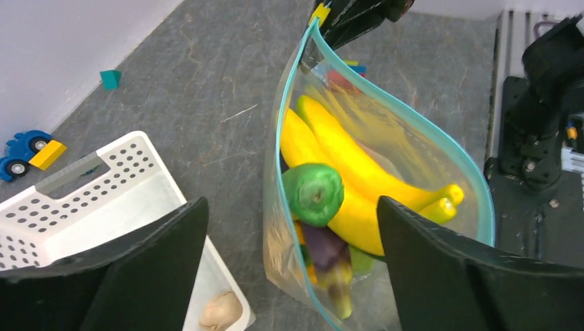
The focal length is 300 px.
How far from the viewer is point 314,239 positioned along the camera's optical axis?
9.68 inches

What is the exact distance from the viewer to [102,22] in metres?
0.588

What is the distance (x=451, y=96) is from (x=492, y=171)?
0.489ft

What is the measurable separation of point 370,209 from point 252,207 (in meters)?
0.230

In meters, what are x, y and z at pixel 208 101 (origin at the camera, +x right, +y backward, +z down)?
(-0.159, -0.537, -0.118)

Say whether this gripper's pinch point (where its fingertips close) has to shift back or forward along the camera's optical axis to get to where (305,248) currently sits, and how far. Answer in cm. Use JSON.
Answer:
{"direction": "forward", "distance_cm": 10.2}

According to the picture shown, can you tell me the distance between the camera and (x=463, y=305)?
0.074 meters

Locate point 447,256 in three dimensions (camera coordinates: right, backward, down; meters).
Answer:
(0.041, -0.081, 0.025)

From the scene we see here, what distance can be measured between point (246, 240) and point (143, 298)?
314 millimetres

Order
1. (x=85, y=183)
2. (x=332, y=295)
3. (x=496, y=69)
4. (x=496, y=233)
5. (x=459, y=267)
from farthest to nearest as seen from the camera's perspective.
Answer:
(x=496, y=69)
(x=85, y=183)
(x=496, y=233)
(x=332, y=295)
(x=459, y=267)

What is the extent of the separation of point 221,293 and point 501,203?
376mm

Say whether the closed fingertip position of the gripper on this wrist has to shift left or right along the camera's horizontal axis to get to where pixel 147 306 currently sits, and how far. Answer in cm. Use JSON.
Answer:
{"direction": "left", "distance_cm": 4.2}

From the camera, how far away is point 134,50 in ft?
2.094

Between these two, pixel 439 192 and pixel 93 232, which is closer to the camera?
pixel 439 192

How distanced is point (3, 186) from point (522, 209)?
2.523ft

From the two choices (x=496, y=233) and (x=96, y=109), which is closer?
(x=496, y=233)

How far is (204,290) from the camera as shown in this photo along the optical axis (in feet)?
1.189

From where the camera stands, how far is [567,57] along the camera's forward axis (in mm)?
328

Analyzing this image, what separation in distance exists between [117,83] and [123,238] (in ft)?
1.965

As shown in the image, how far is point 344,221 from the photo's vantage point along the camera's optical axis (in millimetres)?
224

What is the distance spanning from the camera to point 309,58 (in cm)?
20.7

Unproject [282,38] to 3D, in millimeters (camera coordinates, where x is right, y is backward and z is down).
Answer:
(-29, -616, -266)

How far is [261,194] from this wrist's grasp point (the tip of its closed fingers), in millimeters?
284

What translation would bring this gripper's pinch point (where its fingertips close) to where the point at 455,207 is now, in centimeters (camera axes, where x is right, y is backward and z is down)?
(9.7, -2.9, 0.6)

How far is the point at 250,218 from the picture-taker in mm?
409

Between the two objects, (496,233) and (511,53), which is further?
(511,53)

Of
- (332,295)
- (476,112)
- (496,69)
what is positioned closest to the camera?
(332,295)
